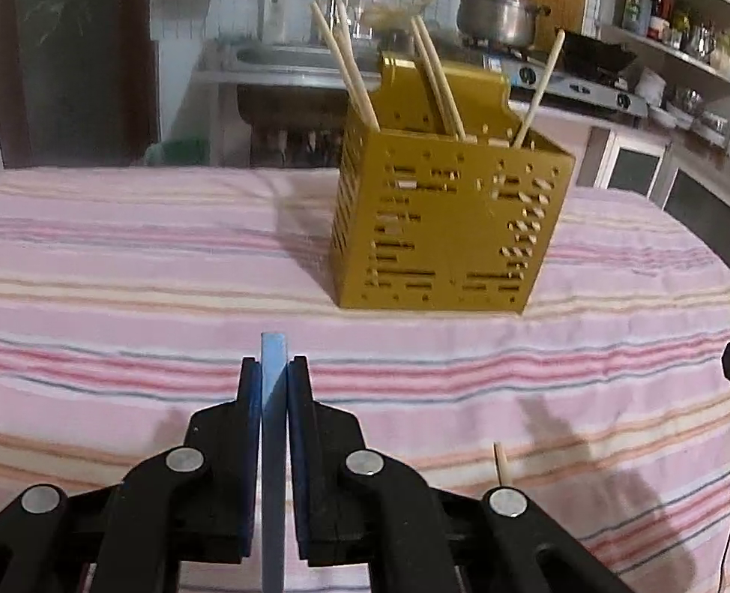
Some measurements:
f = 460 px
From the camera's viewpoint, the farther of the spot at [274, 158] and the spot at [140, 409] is the spot at [274, 158].
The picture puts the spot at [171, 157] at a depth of 133cm.
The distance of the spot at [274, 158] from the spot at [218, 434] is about 140cm.
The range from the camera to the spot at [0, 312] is 24cm.
